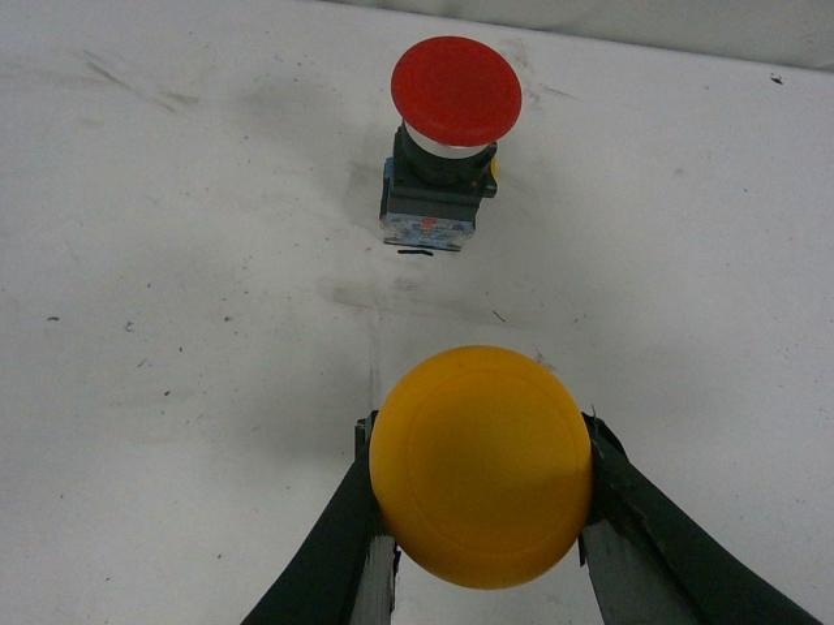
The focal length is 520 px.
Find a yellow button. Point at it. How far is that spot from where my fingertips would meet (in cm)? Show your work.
Where the fingertips would meet: pixel (458, 435), depth ≈ 10.0 cm
Yellow button: pixel (482, 445), depth ≈ 8.2 cm
Forward = object depth - fingertip depth = 8.2 - 10.0 = -1.8 cm
Right of the fingertips ≈ 0.2 cm
Down from the fingertips ≈ -0.2 cm
Straight-line distance = √(forward² + right² + down²) = √((-1.8)² + 0.2² + (-0.2)²) = 1.8 cm
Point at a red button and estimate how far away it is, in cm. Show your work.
Pixel: (456, 90)
Edge pixels: (392, 91), (520, 91)
Size in the image = 520 - 392 = 128 px
True size ≈ 3.8 cm
Distance from the camera = focal length · true size / size in the image = 520 · 3.8 / 128 = 15.4 cm
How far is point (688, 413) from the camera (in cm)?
20.8
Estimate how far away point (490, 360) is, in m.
0.089
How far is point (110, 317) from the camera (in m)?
0.191
